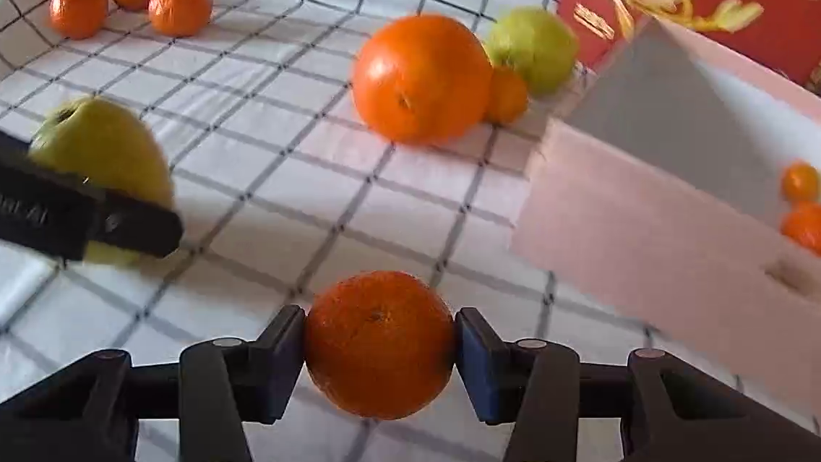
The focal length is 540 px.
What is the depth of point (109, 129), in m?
0.163
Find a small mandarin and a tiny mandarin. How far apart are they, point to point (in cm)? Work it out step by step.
Small mandarin: pixel (379, 343), depth: about 11.5 cm
Tiny mandarin: pixel (506, 94), depth: about 29.3 cm
Gap across the image: about 11.3 cm
Depth gap = 29.3 - 11.5 = 17.8 cm
Distance = sqrt(gap across the image^2 + depth gap^2) = sqrt(11.3^2 + 17.8^2) = 21.1 cm
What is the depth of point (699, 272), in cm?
17.3
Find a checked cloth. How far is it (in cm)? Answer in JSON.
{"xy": [264, 152], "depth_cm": 26.9}
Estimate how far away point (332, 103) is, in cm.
31.1
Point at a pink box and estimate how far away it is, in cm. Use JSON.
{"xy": [696, 238], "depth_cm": 16.9}
